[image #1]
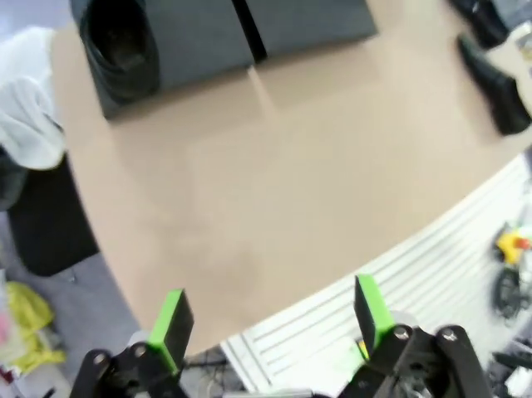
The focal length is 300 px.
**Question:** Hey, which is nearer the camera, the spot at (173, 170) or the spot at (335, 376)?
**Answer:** the spot at (173, 170)

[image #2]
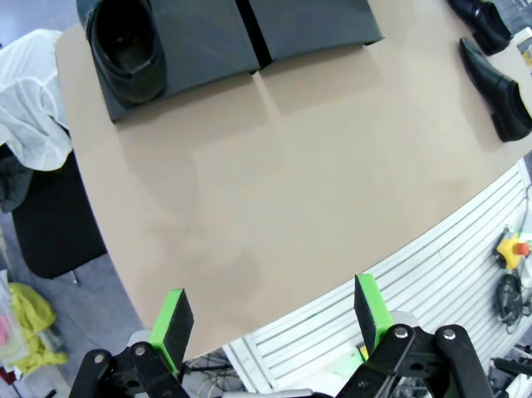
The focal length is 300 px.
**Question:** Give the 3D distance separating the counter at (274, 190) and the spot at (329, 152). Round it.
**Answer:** 11 centimetres

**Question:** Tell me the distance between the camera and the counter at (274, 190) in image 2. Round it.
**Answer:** 44 centimetres

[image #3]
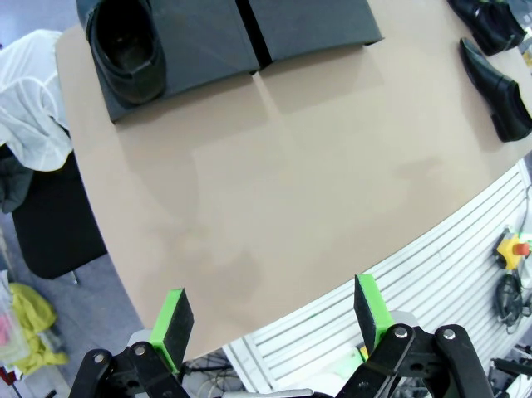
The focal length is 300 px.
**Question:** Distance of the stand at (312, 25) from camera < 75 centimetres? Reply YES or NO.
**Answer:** YES

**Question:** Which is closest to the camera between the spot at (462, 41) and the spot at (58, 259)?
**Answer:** the spot at (462, 41)

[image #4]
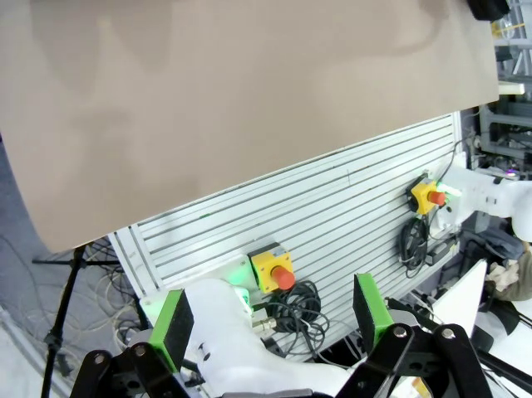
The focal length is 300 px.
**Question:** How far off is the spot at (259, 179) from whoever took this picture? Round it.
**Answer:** 60 centimetres

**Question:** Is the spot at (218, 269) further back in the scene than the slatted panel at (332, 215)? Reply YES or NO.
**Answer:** NO

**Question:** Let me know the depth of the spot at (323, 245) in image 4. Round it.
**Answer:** 72 centimetres

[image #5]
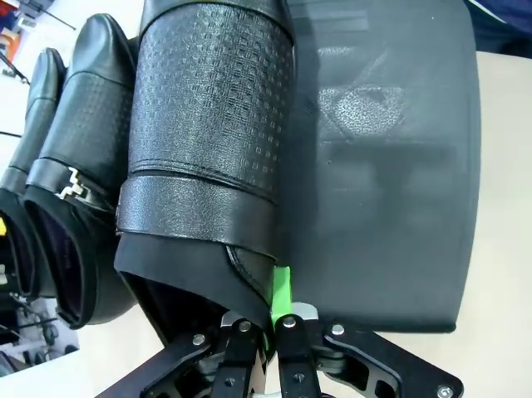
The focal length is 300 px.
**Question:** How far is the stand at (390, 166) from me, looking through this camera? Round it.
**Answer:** 18 centimetres

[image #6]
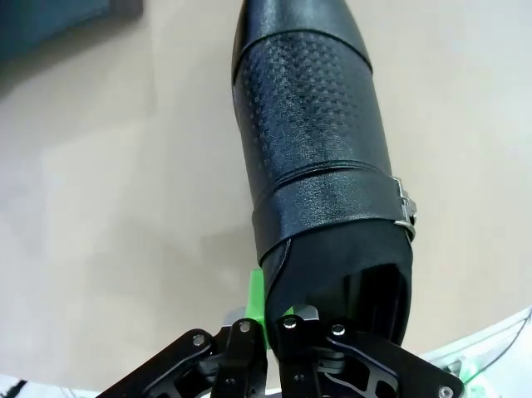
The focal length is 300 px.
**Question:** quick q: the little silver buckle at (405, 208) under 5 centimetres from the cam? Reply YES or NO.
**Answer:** NO

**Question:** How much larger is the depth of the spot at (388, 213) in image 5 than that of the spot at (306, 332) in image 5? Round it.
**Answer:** 9 centimetres

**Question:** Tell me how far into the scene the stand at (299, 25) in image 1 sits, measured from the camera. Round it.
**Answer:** 39 centimetres

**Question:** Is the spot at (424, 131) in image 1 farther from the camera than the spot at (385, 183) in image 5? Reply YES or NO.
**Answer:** YES

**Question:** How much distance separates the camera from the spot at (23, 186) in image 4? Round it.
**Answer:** 30 centimetres

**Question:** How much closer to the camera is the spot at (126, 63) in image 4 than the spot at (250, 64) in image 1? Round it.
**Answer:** 5 centimetres

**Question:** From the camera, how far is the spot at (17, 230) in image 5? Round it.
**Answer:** 21 centimetres

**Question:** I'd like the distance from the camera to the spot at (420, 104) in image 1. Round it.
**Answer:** 50 centimetres

